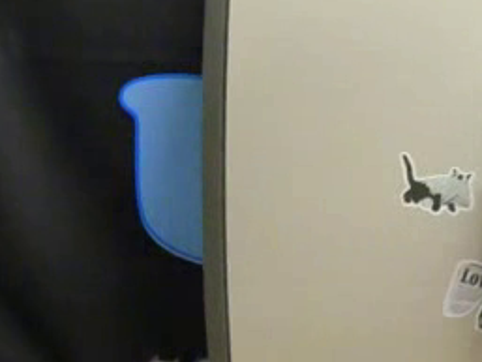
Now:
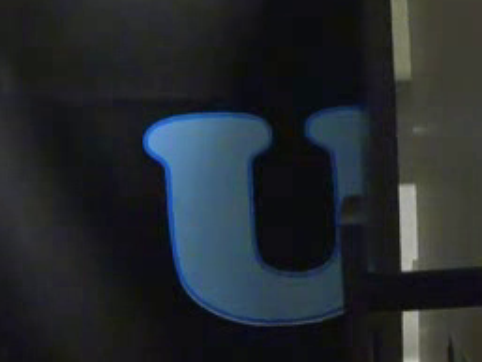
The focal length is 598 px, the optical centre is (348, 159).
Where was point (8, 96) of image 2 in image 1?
[15, 56]
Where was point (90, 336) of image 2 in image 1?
[64, 264]
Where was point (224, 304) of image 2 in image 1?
[178, 244]
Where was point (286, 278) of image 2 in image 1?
hidden
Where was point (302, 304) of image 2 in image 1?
hidden
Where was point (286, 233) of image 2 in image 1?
hidden
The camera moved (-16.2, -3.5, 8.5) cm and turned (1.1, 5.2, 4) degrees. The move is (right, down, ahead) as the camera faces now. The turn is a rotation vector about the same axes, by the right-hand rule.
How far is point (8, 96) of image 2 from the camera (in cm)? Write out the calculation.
Same point in image 1: (15, 56)
Lens distortion: too large to triangulate
Depth by eye ≈ 69.4 cm
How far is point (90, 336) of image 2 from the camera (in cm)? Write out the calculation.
Same point in image 1: (64, 264)
Lens distortion: too large to triangulate
Depth by eye ≈ 73.5 cm
